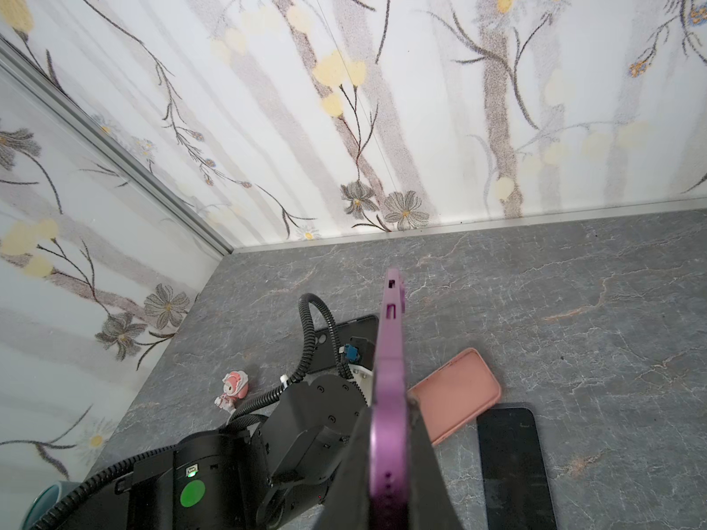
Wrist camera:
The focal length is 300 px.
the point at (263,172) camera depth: 69.1cm
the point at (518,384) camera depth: 38.3cm
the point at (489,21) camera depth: 35.6cm
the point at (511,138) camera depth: 45.4cm
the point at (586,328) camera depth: 37.7cm
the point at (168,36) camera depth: 51.3cm
